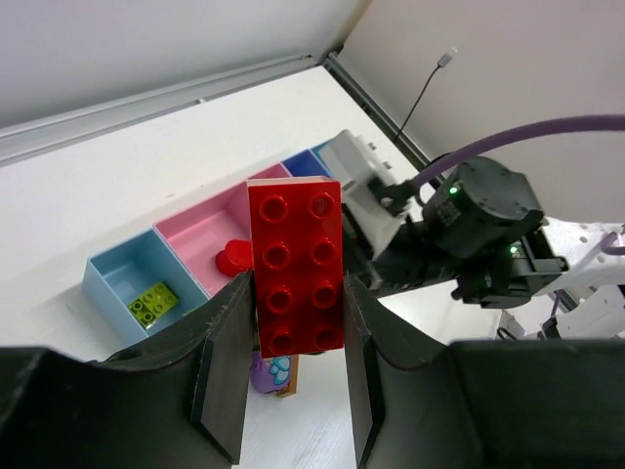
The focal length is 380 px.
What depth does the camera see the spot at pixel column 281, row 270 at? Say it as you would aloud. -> Thirteen centimetres
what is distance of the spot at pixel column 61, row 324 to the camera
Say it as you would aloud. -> Thirty-eight centimetres
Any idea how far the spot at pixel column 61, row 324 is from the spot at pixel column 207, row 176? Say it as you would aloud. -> Twenty-eight centimetres
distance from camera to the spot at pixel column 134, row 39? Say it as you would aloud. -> Fifty-one centimetres
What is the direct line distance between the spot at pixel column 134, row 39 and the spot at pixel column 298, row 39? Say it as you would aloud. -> Forty-nine centimetres
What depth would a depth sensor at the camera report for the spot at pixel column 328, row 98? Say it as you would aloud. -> Eighty-seven centimetres
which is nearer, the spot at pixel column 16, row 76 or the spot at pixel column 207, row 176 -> The spot at pixel column 16, row 76
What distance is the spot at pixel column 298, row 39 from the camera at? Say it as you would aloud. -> Ninety-one centimetres
